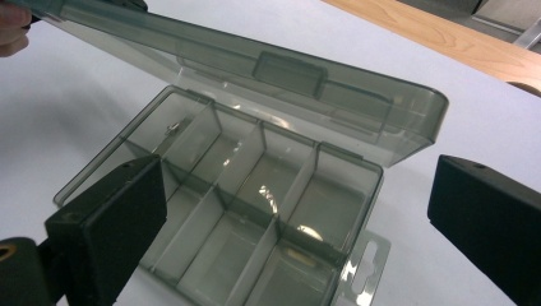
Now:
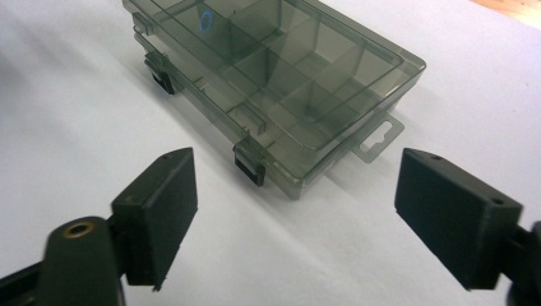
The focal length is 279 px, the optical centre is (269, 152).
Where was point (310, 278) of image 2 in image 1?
out of view
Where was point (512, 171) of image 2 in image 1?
out of view
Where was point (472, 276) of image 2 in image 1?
on the gripper
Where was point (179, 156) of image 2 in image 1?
on the gripper
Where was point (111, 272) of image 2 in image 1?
on the gripper
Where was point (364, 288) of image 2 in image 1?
out of view
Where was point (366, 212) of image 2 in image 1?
out of view
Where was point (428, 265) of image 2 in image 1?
out of view
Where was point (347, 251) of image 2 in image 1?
out of view
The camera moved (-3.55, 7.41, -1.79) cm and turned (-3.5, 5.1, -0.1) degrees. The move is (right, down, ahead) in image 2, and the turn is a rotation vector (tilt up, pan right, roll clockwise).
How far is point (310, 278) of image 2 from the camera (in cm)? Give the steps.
Match in image 1: out of view, so can't triangulate
Estimated depth ≈ 17.0 cm
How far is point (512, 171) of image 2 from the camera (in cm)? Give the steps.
Match in image 1: out of view, so can't triangulate
Estimated depth ≈ 20.7 cm
